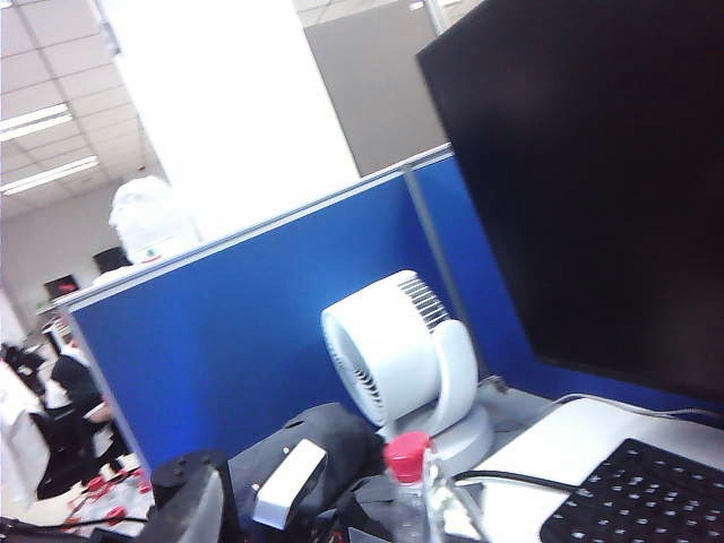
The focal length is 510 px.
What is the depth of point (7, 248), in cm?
474.0
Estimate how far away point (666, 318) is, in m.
0.405
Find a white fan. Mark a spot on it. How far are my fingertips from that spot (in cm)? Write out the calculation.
Where the fingertips would meet: pixel (320, 470), depth ≈ 9.6 cm
White fan: pixel (401, 355), depth ≈ 68.6 cm
Ahead = object depth − fingertip depth = 68.6 − 9.6 = 59.0 cm
Right of the fingertips ≈ 5.2 cm
Down from the fingertips ≈ 7.8 cm
Total distance = √(ahead² + right² + down²) = √(59.0² + 5.2² + 7.8²) = 59.7 cm
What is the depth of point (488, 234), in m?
0.551
